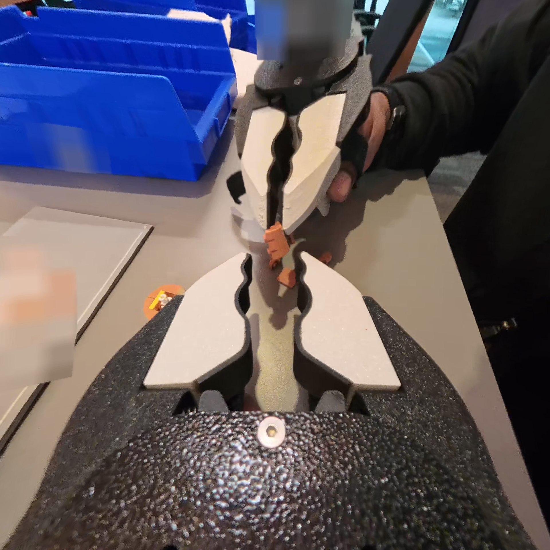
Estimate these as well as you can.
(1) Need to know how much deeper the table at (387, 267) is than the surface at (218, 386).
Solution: approximately 15.1 centimeters
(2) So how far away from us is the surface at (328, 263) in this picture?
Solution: approximately 21.8 centimeters
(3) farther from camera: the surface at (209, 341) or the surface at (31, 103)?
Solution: the surface at (31, 103)
